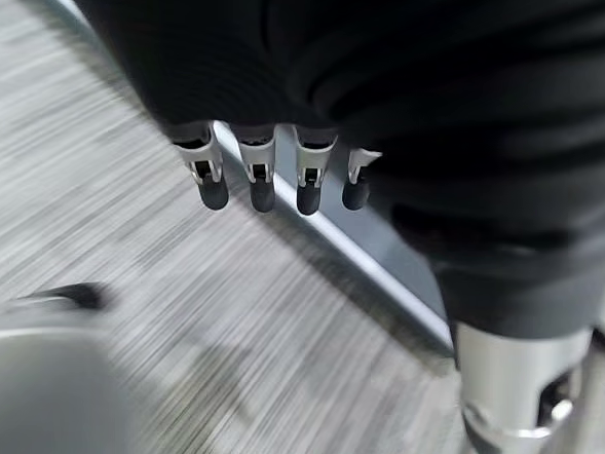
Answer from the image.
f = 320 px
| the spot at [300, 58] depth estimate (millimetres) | 65 |
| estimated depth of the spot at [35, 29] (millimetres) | 779 |
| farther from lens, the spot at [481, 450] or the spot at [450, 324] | spot at [481, 450] |
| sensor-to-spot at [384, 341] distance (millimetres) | 642 |
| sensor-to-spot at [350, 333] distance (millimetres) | 634 |
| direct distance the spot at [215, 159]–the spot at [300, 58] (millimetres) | 95 |
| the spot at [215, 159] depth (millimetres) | 151 |
